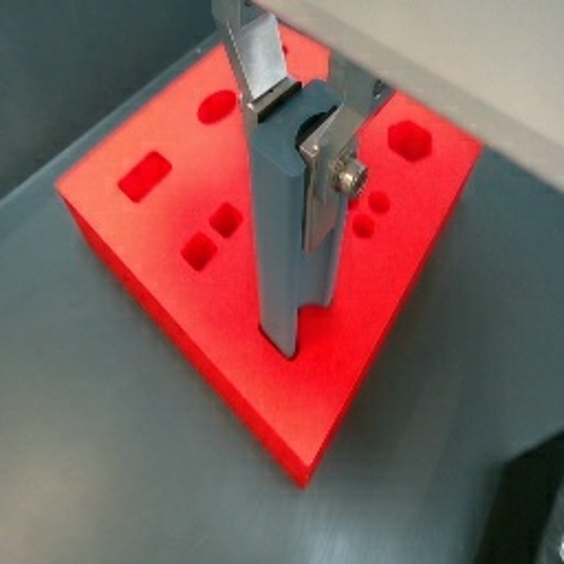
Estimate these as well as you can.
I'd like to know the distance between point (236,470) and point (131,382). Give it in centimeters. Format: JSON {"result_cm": 8.5}
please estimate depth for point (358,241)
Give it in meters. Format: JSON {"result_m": 0.216}
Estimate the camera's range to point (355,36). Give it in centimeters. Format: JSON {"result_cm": 7.2}
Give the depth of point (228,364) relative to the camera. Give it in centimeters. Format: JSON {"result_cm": 18.3}
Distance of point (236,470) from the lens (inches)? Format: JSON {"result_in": 8.1}
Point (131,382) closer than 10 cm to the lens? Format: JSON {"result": false}
